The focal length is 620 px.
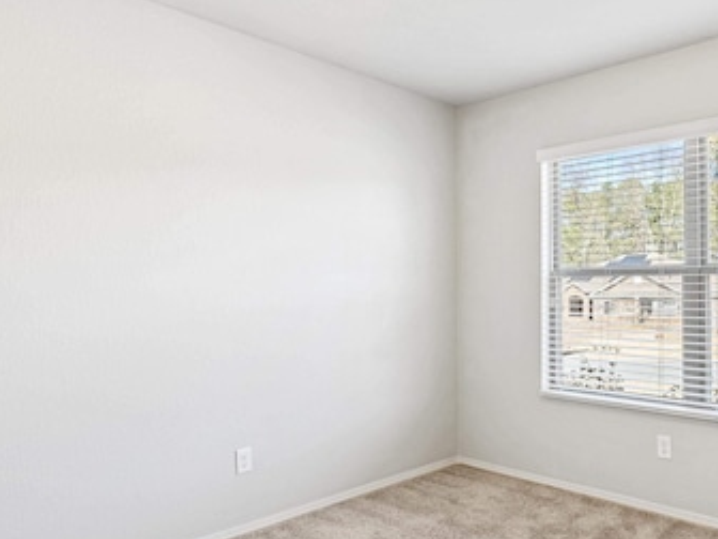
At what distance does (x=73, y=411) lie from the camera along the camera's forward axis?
2774 millimetres

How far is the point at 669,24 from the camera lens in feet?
9.31

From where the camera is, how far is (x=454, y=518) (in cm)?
319

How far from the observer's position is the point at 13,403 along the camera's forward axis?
2.64m

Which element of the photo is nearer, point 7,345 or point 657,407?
point 7,345

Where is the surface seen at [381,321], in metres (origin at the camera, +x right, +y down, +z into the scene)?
(0.16, 0.33, 3.86)

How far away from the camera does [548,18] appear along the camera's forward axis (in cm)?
287

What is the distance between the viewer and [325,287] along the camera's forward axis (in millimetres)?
3604

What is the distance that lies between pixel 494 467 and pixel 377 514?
40.6 inches

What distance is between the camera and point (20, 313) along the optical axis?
2.67m

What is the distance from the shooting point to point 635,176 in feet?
11.0

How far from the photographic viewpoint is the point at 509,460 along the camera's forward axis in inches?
153

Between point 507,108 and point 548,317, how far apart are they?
1389 mm

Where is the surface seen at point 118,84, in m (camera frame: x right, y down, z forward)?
(-1.00, -0.79, 2.95)

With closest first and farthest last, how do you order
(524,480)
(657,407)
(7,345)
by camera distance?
1. (7,345)
2. (657,407)
3. (524,480)

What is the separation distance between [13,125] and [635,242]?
2.97m

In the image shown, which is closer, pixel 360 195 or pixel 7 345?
pixel 7 345

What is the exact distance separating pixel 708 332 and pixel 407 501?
191cm

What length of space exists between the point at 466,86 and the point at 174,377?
241 cm

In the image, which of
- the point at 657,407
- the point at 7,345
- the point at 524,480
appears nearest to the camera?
the point at 7,345

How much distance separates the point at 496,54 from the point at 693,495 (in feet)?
8.41

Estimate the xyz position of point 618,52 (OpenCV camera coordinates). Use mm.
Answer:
(1400, -1168, 3218)

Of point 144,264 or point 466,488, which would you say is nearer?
point 144,264
